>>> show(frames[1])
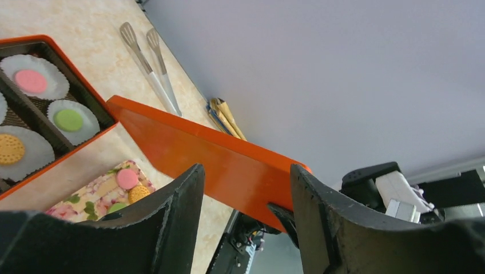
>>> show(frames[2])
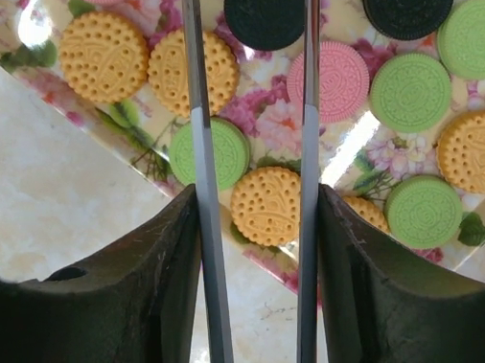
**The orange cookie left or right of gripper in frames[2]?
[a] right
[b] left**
b

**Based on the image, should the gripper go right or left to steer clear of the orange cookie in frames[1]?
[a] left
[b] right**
b

